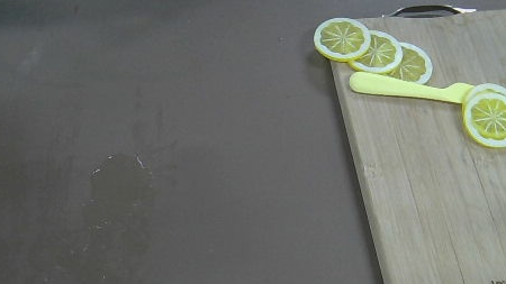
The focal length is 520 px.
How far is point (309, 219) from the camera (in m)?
0.479
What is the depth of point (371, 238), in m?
0.474
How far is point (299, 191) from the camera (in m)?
0.491
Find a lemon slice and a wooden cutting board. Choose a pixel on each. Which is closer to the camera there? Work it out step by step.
Lemon slice: pixel (343, 38), depth ≈ 54.0 cm
Wooden cutting board: pixel (485, 231), depth ≈ 46.5 cm
Depths: 46.5 < 54.0
Answer: wooden cutting board
